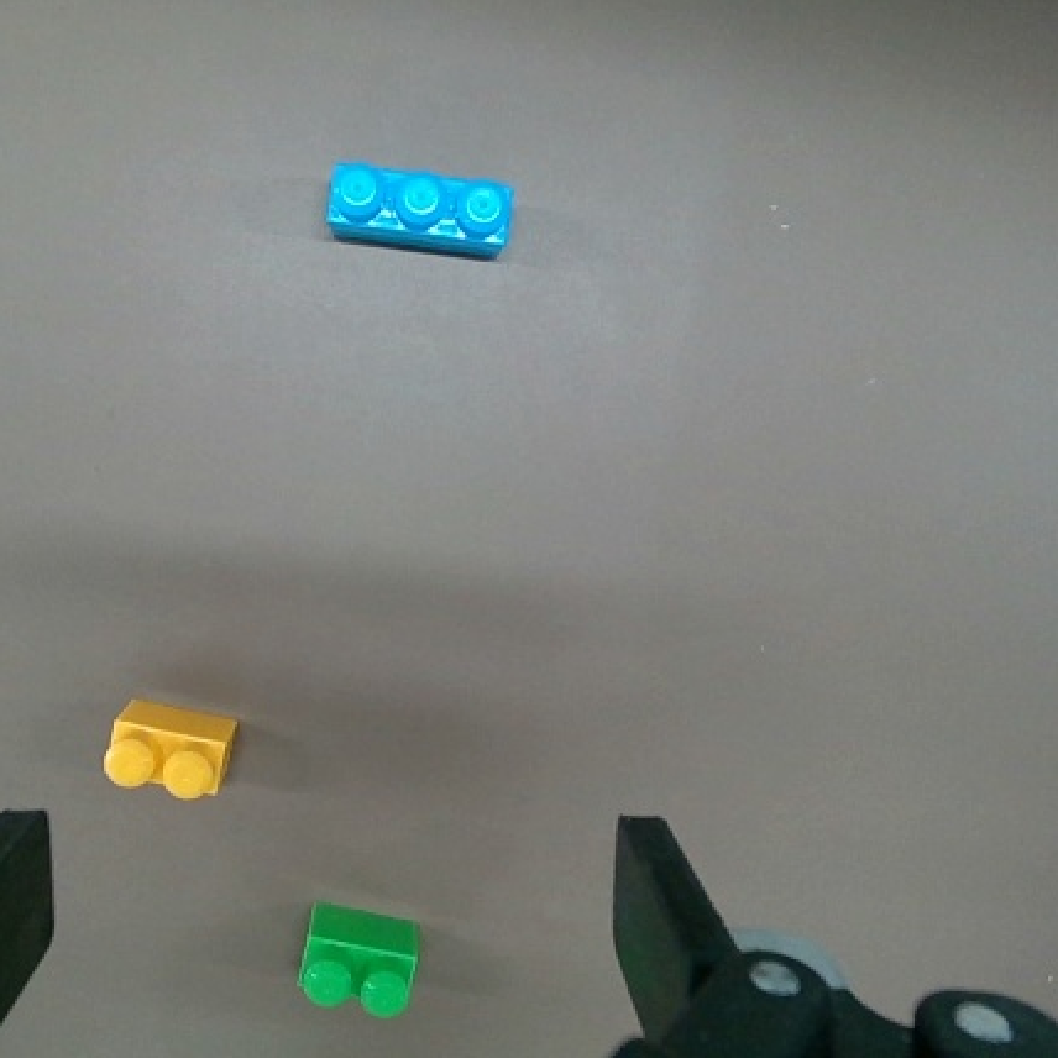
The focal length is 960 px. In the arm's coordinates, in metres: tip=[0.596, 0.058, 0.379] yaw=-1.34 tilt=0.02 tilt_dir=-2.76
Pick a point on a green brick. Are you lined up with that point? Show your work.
Green brick: pixel (359, 952)
Going straight down, the gripper lands at: (379, 512)
Offset right in the picture ≈ -0.016 m
Offset up in the picture ≈ -0.241 m
Picture right, in the arm's axes = (cos(yaw), sin(yaw)) = (cos(-1.34), sin(-1.34)) = (0.229, -0.973)
Picture up, in the arm's axes = (-sin(yaw), cos(yaw)) = (0.973, 0.229)
Move = offset right × picture right + offset up × picture up = -0.016 × (0.229, -0.973) + (-0.241) × (0.973, 0.229) = (-0.238, -0.040) m
New position = tip + move = (0.596, 0.058) + (-0.238, -0.040) = (0.358, 0.018) m
Distance to move = √((-0.238)² + (-0.040)²) = 0.241 m
Lined up (within 0.02 m)? 0.241 ≥ 0.02, so no
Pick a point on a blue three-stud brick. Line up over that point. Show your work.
Blue three-stud brick: pixel (426, 211)
Going straight down, the gripper lands at: (379, 512)
Offset right in the picture ≈ 0.029 m
Offset up in the picture ≈ 0.161 m
Picture right, in the arm's axes = (cos(yaw), sin(yaw)) = (cos(-1.34), sin(-1.34)) = (0.229, -0.973)
Picture up, in the arm's axes = (-sin(yaw), cos(yaw)) = (0.973, 0.229)
Move = offset right × picture right + offset up × picture up = 0.029 × (0.229, -0.973) + 0.161 × (0.973, 0.229) = (0.163, 0.009) m
New position = tip + move = (0.596, 0.058) + (0.163, 0.009) = (0.759, 0.067) m
Distance to move = √(0.163² + 0.009²) = 0.163 m
Lined up before moving (within 0.02 m)? 0.163 ≥ 0.02, so no
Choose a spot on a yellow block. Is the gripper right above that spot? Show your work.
Yellow block: pixel (174, 747)
Going straight down, the gripper lands at: (379, 512)
Offset right in the picture ≈ -0.113 m
Offset up in the picture ≈ -0.119 m
Picture right, in the arm's axes = (cos(yaw), sin(yaw)) = (cos(-1.34), sin(-1.34)) = (0.229, -0.973)
Picture up, in the arm's axes = (-sin(yaw), cos(yaw)) = (0.973, 0.229)
Move = offset right × picture right + offset up × picture up = -0.113 × (0.229, -0.973) + (-0.119) × (0.973, 0.229) = (-0.142, 0.083) m
New position = tip + move = (0.596, 0.058) + (-0.142, 0.083) = (0.454, 0.141) m
Distance to move = √((-0.142)² + 0.083²) = 0.164 m
Lined up (within 0.02 m)? 0.164 ≥ 0.02, so no
